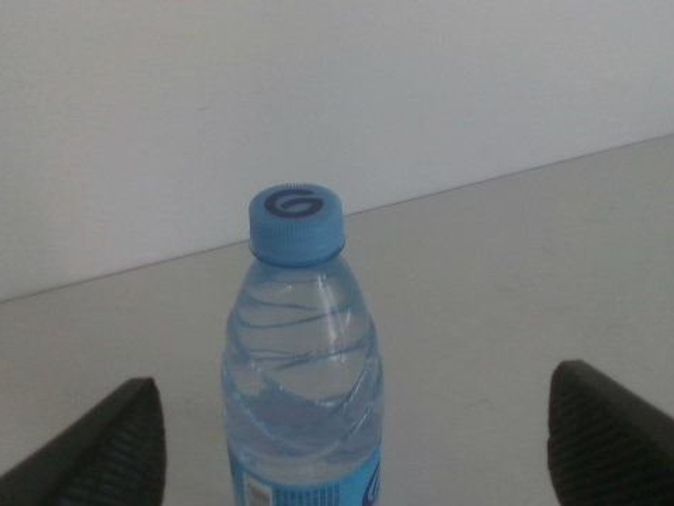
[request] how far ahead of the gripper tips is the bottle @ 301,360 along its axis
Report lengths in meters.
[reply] about 0.098 meters
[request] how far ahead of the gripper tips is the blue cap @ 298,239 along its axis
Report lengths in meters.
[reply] about 0.099 meters
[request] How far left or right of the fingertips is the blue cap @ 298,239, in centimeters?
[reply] 1.8 centimeters to the left
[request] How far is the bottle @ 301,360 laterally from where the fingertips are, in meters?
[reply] 0.018 meters to the left
